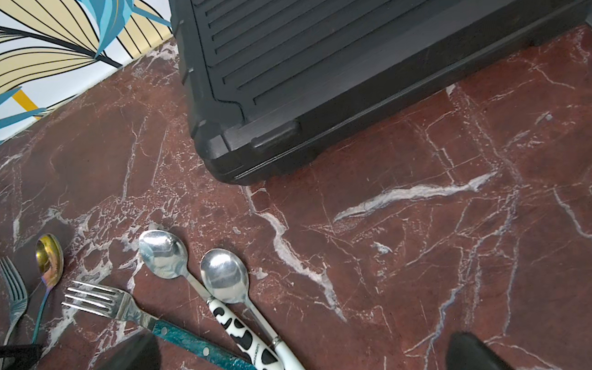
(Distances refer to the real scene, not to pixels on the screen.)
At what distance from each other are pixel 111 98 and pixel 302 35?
322 millimetres

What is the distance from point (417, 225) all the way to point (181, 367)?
0.750 feet

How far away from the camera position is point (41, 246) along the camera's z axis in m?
0.348

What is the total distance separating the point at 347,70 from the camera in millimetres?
221

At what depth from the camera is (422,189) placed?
0.820ft

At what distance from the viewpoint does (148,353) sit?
3.71 inches

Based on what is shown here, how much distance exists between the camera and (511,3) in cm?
20.0

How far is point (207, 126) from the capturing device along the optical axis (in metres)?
0.245

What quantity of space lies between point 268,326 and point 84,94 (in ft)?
1.394

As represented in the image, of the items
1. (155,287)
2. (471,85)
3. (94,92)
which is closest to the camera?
(471,85)

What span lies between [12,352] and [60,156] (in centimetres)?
22.9

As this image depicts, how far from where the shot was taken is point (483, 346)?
83 millimetres

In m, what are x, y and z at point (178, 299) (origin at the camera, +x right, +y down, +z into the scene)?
(-0.110, 0.100, 0.294)

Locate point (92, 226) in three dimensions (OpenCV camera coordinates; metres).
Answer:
(-0.235, 0.044, 0.362)

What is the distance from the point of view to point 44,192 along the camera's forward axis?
412 millimetres

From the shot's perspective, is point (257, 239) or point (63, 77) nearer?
point (257, 239)

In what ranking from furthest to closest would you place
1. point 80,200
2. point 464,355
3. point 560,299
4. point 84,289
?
point 80,200
point 84,289
point 560,299
point 464,355

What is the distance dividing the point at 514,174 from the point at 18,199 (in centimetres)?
58.0

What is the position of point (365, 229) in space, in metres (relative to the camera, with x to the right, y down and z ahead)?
(0.058, 0.034, 0.256)

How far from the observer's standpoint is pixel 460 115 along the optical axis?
0.846 ft

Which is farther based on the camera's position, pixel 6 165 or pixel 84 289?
pixel 6 165

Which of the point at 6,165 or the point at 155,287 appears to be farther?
the point at 6,165

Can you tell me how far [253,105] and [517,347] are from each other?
0.238 metres
